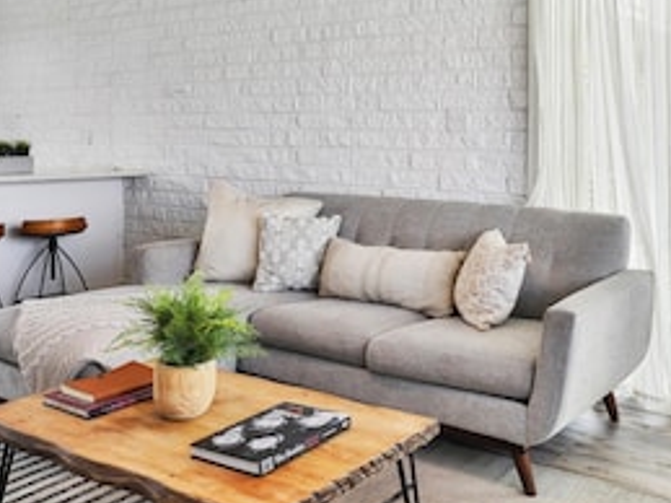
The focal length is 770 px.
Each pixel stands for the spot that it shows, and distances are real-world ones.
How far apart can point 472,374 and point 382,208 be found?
1251 mm

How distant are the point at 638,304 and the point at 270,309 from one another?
1495 mm

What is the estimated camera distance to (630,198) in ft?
10.1

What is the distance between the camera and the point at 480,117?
3.61m

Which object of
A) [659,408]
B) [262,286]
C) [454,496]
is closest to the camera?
[454,496]

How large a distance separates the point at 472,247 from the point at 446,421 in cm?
76

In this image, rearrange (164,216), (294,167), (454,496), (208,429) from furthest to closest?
(164,216) → (294,167) → (454,496) → (208,429)

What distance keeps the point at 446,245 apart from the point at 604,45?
1112mm

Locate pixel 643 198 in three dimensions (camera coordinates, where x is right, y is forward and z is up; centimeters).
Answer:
(128, 304, 21)

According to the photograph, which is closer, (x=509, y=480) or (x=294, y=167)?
(x=509, y=480)

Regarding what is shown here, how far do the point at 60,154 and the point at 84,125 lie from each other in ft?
1.26

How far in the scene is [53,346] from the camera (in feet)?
10.3

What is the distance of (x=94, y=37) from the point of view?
5.60m

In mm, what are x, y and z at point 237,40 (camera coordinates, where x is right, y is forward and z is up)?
(-564, 4678, 1272)

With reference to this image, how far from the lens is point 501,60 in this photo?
137 inches

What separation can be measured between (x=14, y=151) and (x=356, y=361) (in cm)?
320

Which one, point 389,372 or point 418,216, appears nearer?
point 389,372

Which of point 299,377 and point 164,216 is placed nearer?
point 299,377

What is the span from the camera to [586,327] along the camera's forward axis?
99.1 inches

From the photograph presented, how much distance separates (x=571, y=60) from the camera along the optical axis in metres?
3.16

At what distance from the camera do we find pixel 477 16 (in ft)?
11.7

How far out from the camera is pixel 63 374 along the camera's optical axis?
3.04 m

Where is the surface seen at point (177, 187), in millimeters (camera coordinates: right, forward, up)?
(-959, 5172, 429)
